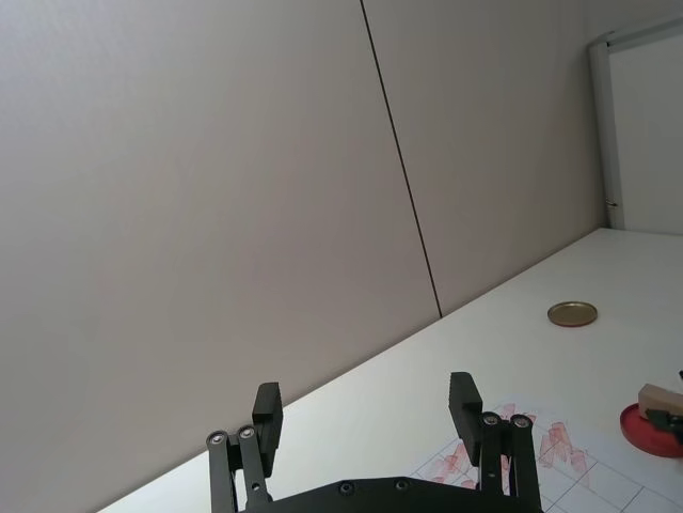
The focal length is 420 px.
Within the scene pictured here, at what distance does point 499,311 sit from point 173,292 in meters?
0.488

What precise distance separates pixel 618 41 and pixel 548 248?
1.257 feet

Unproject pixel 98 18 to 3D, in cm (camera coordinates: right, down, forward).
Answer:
(-25.4, -24.0, 43.2)

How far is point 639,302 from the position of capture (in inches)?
23.34

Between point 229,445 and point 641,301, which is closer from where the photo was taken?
point 229,445

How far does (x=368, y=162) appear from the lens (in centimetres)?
60.2

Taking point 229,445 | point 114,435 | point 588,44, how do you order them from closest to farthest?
point 229,445
point 114,435
point 588,44

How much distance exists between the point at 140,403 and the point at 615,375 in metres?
0.552

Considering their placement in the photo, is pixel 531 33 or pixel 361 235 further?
pixel 531 33

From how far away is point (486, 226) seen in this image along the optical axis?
2.377 feet

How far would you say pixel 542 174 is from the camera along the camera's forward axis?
776 mm

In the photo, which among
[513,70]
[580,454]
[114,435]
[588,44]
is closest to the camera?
[580,454]

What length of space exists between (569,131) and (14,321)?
90.5cm

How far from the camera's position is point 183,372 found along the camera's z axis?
20.28 inches

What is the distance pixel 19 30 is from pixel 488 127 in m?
0.629

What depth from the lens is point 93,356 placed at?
0.467 m

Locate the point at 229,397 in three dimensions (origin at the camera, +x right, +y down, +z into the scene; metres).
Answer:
(-0.148, 0.191, 0.546)

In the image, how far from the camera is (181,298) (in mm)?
505

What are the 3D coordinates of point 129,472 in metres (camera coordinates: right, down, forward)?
(-0.256, 0.266, 0.498)

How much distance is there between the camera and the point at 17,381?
43.7cm

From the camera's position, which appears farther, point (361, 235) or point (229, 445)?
point (361, 235)

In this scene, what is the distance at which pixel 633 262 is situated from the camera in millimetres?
713

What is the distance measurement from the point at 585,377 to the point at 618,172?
1.669 feet
